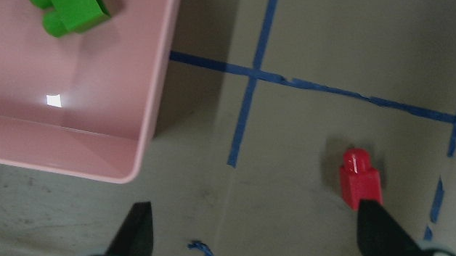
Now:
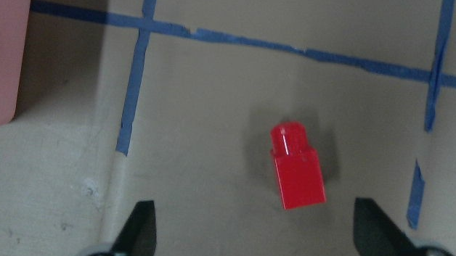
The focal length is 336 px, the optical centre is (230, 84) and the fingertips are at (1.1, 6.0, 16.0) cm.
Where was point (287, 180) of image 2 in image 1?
[356, 190]
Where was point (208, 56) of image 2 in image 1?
[299, 99]
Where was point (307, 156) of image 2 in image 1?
[370, 174]
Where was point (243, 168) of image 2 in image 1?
[318, 178]
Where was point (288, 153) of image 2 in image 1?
[356, 171]
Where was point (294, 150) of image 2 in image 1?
[361, 169]
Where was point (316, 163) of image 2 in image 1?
[377, 179]
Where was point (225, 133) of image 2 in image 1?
[307, 153]
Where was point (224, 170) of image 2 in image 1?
[305, 180]
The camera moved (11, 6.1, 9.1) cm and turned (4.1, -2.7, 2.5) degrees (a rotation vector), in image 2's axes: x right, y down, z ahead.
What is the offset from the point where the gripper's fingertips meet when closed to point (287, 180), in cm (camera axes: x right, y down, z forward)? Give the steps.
Same point in image 1: (356, 190)
Lens distortion: small
With the camera's turn undone = (356, 190) rotated by (-4.1, 2.7, -2.5) degrees = (383, 213)
Shift in x = 383 − 287 = 96 px
Pixels from centre = 383 − 230 = 153 px
Depth = (focal length × move right − pixels from centre × move ahead) ÷ shift = (336 × 11 − 153 × 9.1) ÷ 96 = (3696 − 1392.3) ÷ 96 = 2303.7 ÷ 96 = 24.0 cm
Right of the camera = (x − centre x) × depth ÷ focal length = (287 − 230) × 24.0 ÷ 336 = 4.1 cm
Down from the camera = (y − centre y) × depth ÷ focal length = (180 − 84) × 24.0 ÷ 336 = 6.9 cm
Offset = (right, down, depth) − fingertips = (4.1, 6.9, 24.0) − (1.1, 6.0, 16.0) = (3.0, 0.9, 8.0) cm
Between the fingers? no
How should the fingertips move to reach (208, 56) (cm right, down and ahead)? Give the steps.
Same point in image 1: (299, 99)
Lens distortion: small
With the camera's turn undone = (299, 99) rotated by (-4.1, 2.7, -2.5) degrees = (317, 120)
Shift in x = 317 − 208 = 109 px
Pixels from centre = 317 − 230 = 87 px
Depth = (focal length × move right − pixels from centre × move ahead) ÷ shift = (336 × 11 − 87 × 9.1) ÷ 109 = (3696 − 791.7) ÷ 109 = 2904.3 ÷ 109 = 26.6 cm
Right of the camera = (x − centre x) × depth ÷ focal length = (208 − 230) × 26.6 ÷ 336 = -1.7 cm
Down from the camera = (y − centre y) × depth ÷ focal length = (56 − 84) × 26.6 ÷ 336 = -2.2 cm
Offset = (right, down, depth) − fingertips = (-1.7, -2.2, 26.6) − (1.1, 6.0, 16.0) = (-2.8, -8.2, 10.6) cm
Between the fingers? no
